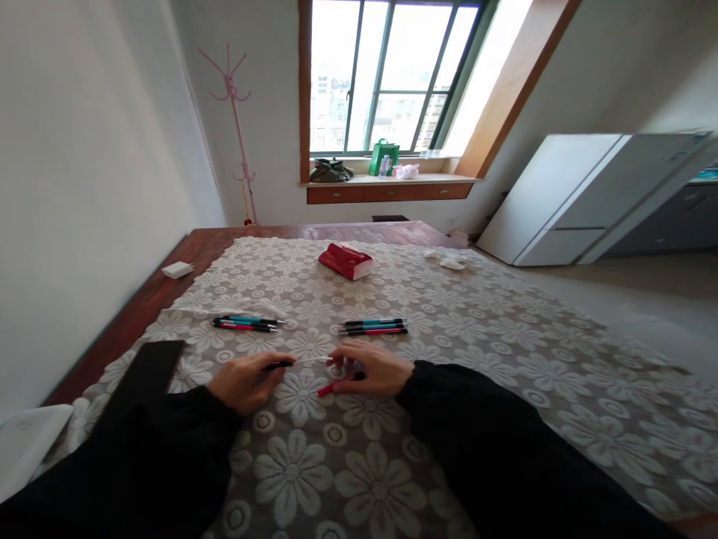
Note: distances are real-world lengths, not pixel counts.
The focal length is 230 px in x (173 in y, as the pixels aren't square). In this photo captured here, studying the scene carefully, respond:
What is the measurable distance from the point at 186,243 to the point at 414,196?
73.09 inches

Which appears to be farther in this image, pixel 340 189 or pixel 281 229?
pixel 340 189

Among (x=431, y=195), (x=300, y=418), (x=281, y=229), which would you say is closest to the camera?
(x=300, y=418)

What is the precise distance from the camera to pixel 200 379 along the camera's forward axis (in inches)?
12.44

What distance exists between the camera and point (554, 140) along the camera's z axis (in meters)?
1.696

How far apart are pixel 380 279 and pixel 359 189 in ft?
4.968

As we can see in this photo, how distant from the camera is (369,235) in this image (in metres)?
0.900

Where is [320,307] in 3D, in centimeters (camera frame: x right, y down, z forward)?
(-8.5, 10.9, 50.6)

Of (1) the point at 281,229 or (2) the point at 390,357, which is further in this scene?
(1) the point at 281,229

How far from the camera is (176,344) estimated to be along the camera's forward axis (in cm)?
35.0

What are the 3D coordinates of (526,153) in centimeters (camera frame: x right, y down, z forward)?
(116.0, -110.8, 200.2)

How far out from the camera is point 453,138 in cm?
230.7

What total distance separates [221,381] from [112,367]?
0.241 meters

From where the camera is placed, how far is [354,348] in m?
0.365

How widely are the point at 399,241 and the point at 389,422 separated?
68.8cm

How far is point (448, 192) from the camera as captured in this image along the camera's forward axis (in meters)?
2.152

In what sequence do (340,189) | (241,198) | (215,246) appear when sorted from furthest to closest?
1. (340,189)
2. (241,198)
3. (215,246)

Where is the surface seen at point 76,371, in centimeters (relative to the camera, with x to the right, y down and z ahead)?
(-47.5, 23.3, 29.2)

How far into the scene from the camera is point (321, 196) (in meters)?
1.844

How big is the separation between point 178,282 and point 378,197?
70.08 inches

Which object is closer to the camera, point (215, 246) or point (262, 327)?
point (262, 327)

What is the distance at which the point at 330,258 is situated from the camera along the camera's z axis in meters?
0.636

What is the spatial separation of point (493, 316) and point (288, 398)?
0.456 metres
